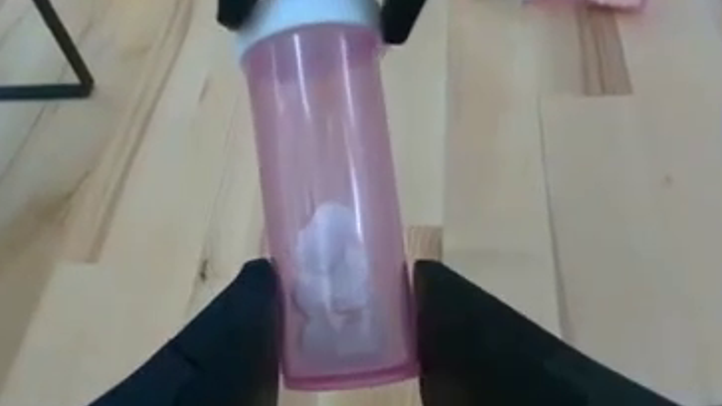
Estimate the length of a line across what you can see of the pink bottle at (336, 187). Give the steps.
Physical size: about 2.2 cm
Opposite edges: (263, 197), (395, 179)
Size in the image = sqrt((395 - 263)^2 + (197 - 179)^2) = 133 px
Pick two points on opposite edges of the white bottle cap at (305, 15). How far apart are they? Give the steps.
Physical size: about 2.3 cm
Opposite edges: (237, 30), (375, 0)
Size in the image = sqrt((375 - 237)^2 + (30 - 0)^2) = 141 px
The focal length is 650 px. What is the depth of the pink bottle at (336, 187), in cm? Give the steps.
Distance = focal length * physical size / size in the image = 650 * 2.2 / 133 = 10.8 cm
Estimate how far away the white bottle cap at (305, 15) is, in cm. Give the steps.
Distance = focal length * physical size / size in the image = 650 * 2.3 / 141 = 10.6 cm
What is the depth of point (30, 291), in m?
0.295
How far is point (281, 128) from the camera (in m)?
0.104
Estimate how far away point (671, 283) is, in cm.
24.4
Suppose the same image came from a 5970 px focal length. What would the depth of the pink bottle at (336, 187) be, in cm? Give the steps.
Distance = focal length * physical size / size in the image = 5970 * 2.2 / 133 = 98.8 cm
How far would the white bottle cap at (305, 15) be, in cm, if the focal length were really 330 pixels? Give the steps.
Distance = focal length * physical size / size in the image = 330 * 2.3 / 141 = 5.4 cm
